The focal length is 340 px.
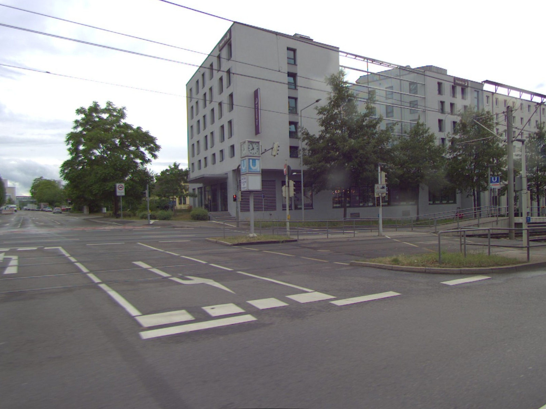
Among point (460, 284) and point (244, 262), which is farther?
point (244, 262)

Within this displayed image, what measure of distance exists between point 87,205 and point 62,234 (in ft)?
173

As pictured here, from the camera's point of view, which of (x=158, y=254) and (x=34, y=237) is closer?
(x=158, y=254)

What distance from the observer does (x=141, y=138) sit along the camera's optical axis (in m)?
43.6

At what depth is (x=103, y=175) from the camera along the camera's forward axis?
127 ft

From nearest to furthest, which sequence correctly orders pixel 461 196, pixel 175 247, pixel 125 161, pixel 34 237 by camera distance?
1. pixel 175 247
2. pixel 34 237
3. pixel 125 161
4. pixel 461 196

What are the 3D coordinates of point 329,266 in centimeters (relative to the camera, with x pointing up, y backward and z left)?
(-154, -868, -147)

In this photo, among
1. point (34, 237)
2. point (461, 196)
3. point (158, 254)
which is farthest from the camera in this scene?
point (461, 196)

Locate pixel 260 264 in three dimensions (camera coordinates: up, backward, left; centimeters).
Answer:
(-159, -919, 33)

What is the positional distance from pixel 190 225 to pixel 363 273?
20.8 meters

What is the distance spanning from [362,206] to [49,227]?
37.8 meters

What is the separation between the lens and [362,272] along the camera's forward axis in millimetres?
8438

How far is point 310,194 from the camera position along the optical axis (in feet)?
145

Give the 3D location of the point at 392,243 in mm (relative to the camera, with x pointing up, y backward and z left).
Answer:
(-1608, -14393, -5131)

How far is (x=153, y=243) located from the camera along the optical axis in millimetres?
14323

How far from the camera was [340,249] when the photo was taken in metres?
12.4

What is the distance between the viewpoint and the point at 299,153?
4080cm

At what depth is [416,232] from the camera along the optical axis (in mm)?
20489

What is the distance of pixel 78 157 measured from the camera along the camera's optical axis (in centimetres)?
4087

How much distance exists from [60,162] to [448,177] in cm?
5264

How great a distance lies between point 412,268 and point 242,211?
3183cm

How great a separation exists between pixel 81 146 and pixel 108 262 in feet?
117

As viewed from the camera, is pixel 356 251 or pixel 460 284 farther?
pixel 356 251
